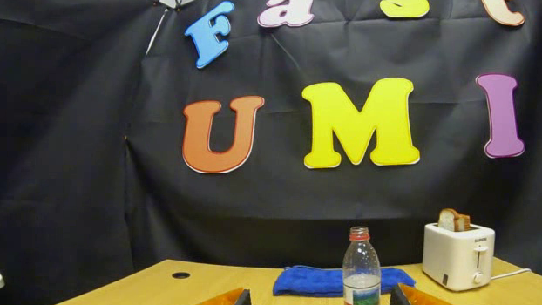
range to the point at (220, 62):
103.0 centimeters
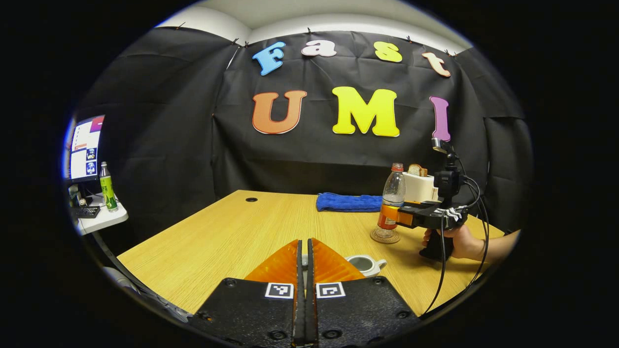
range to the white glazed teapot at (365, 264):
20.0 centimeters
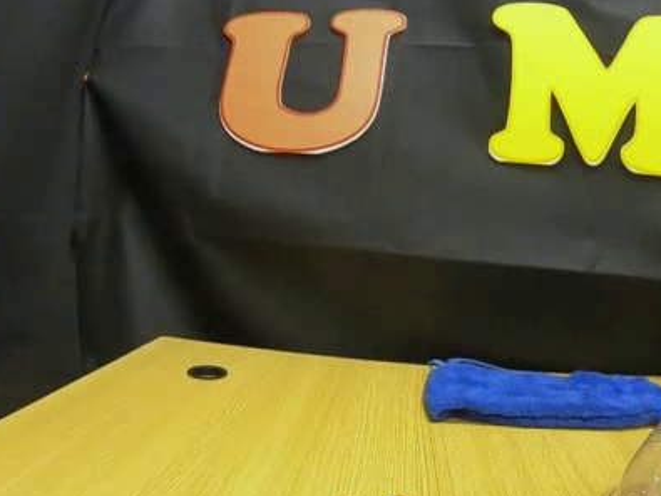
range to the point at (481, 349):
73.2 centimeters
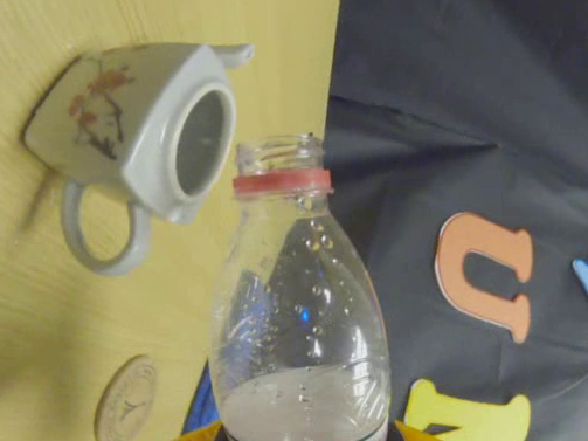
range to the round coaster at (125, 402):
33.5 centimeters
